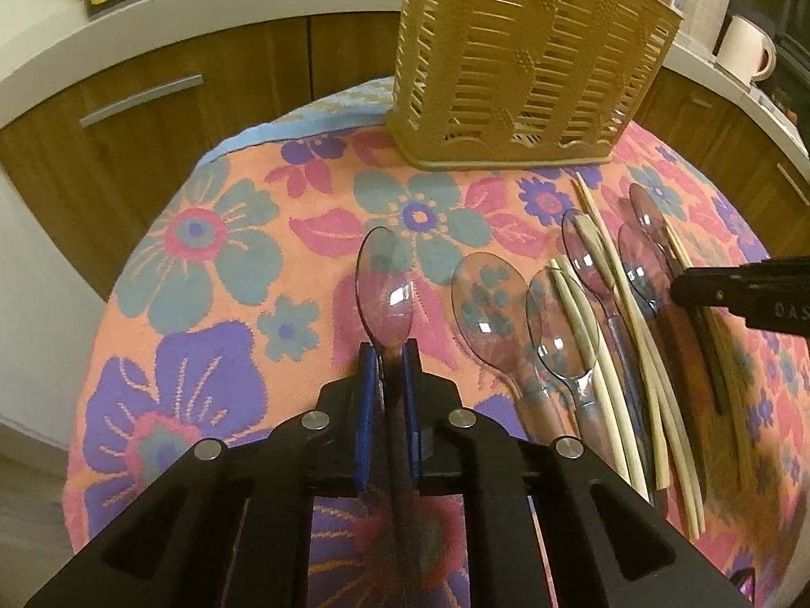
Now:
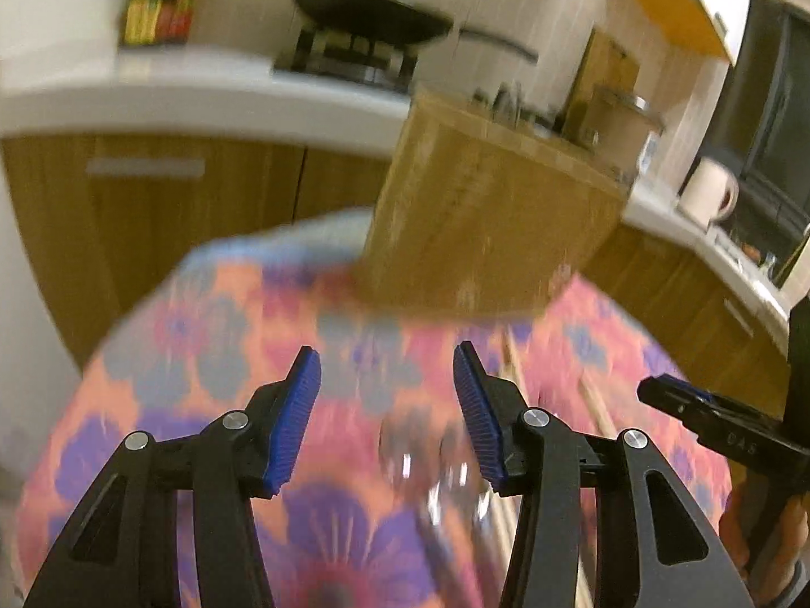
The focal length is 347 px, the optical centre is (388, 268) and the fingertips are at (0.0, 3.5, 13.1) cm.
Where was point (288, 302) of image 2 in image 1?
[316, 171]
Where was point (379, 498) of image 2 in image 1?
[461, 376]
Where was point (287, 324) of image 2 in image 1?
[318, 196]
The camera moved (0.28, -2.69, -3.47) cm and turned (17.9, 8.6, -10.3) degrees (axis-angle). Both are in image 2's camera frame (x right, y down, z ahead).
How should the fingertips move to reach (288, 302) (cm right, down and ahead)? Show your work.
Match in image 1: (316, 171)
Lens distortion: too large to triangulate
Estimated depth ≈ 22.6 cm
Right of the camera ≈ -6.8 cm
Down from the camera ≈ 2.2 cm
From the fingertips = (right, down, depth) - fingertips = (-6.8, 2.2, 22.6) - (0.0, 3.5, 13.1) = (-6.8, -1.3, 9.5) cm
Between the fingers? no
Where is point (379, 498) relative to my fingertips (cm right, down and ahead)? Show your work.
Match in image 1: (461, 376)
Lens distortion: too large to triangulate
Estimated depth ≈ 14.3 cm
Right of the camera ≈ -0.4 cm
Down from the camera ≈ 11.3 cm
From the fingertips = (right, down, depth) - fingertips = (-0.4, 11.3, 14.3) - (0.0, 3.5, 13.1) = (-0.4, 7.8, 1.2) cm
Between the fingers? no
